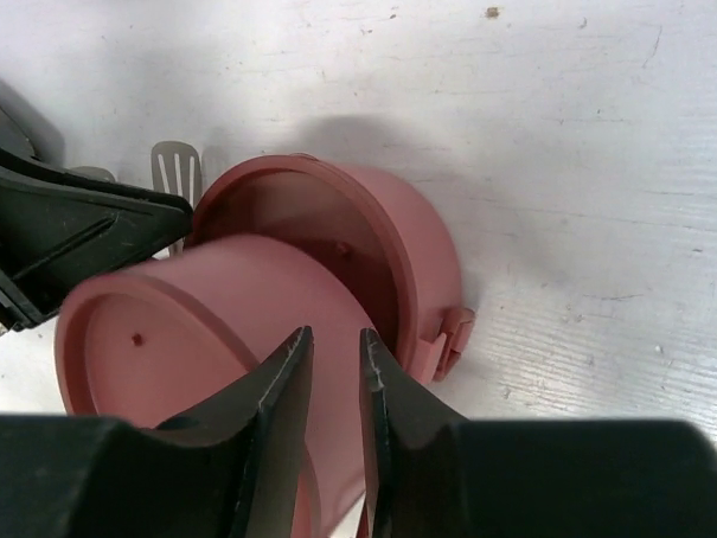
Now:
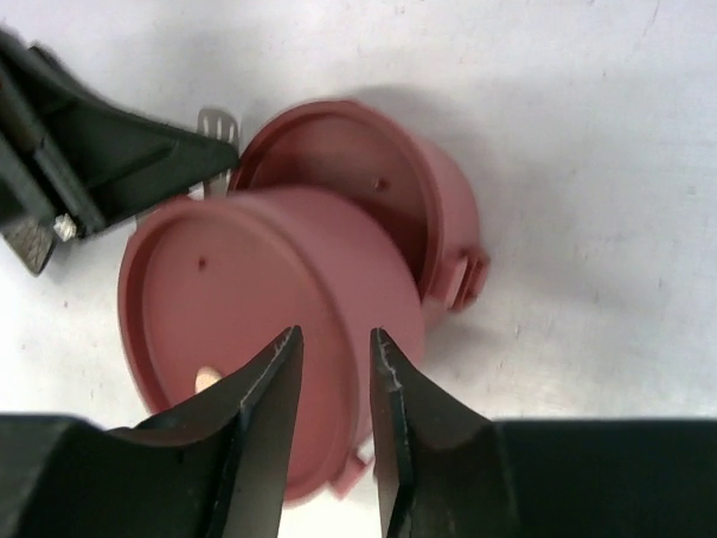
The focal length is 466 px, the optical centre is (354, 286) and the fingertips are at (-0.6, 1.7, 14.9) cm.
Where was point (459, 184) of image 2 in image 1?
[435, 232]
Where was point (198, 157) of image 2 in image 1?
[143, 225]
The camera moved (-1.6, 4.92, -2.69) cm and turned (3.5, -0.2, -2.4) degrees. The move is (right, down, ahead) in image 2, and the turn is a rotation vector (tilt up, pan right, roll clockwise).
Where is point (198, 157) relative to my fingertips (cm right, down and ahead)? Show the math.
Same point in image 1: (143, 225)
Lens distortion: small
With the camera's turn undone = (143, 225) rotated by (-3.5, 0.2, 2.4) degrees = (148, 245)
Shift in y = 245 − 157 = 88 px
Pixels from centre = 245 − 286 = -41 px
Depth = (focal length × move down − pixels from centre × move ahead) ÷ shift = (466 × 4.92 − (-41) × (-2.69)) ÷ 88 = (2292.72 − 110.29) ÷ 88 = 2182.43 ÷ 88 = 24.8 cm
Right of the camera ≈ -8.4 cm
Down from the camera ≈ -7.0 cm
Offset = (right, down, depth) − fingertips = (-8.4, -7.0, 24.8) − (-0.6, 1.7, 14.9) = (-7.8, -8.7, 9.9) cm
Would the fingertips close on that exact spot? no
